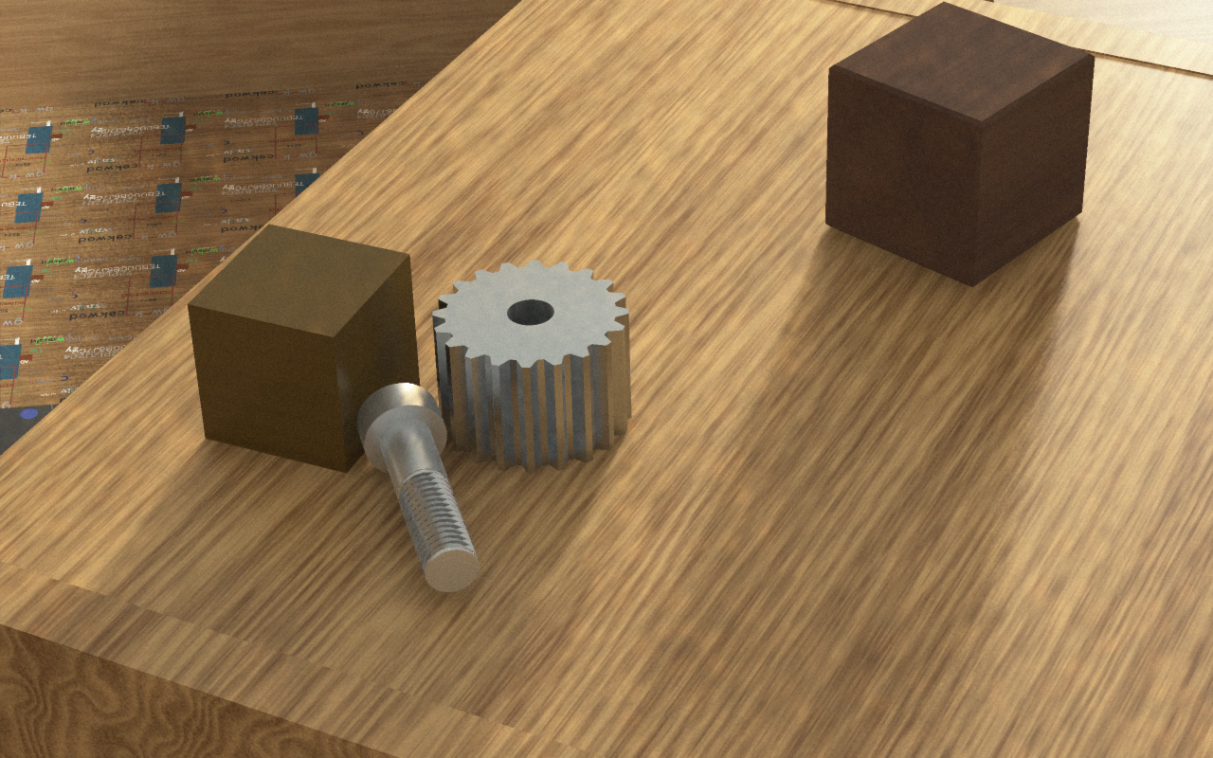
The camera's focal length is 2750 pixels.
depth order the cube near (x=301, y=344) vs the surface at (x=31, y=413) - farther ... The surface at (x=31, y=413)
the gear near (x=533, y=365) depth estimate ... 49.6 cm
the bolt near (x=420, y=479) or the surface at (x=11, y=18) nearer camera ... The bolt near (x=420, y=479)
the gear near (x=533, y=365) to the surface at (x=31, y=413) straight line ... 91.2 cm
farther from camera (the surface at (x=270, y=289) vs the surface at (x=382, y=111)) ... The surface at (x=382, y=111)
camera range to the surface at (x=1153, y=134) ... 60.6 cm
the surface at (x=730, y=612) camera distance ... 47.4 cm
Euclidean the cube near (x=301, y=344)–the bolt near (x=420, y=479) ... 3.4 cm
